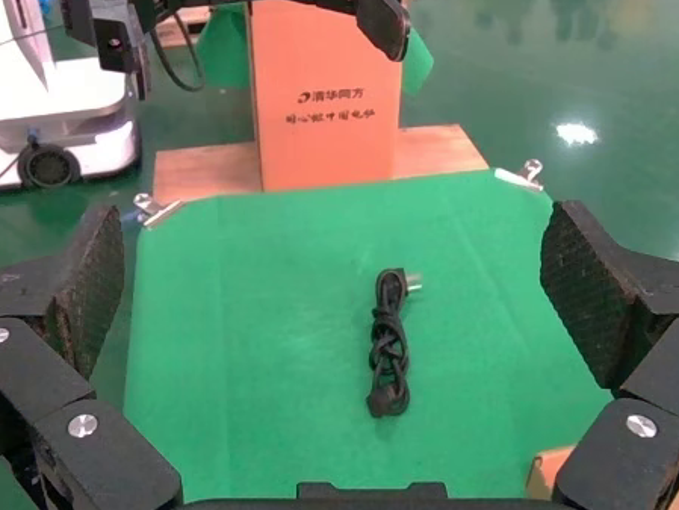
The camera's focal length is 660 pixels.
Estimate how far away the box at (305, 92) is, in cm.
157.9
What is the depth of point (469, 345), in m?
0.684
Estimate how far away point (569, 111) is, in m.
2.097
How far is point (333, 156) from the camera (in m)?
1.688
